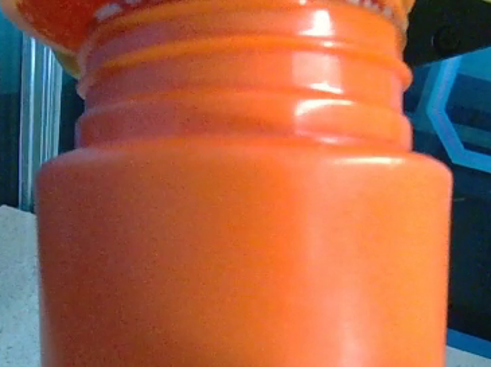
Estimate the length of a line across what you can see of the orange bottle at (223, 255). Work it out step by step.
Actual size ≈ 4.2 cm
Endpoints: (39, 255), (447, 255)
Size in pixels = 447 - 39 = 408 px
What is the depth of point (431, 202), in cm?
5.2
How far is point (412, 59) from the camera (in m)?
0.13
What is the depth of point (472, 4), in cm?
10.9
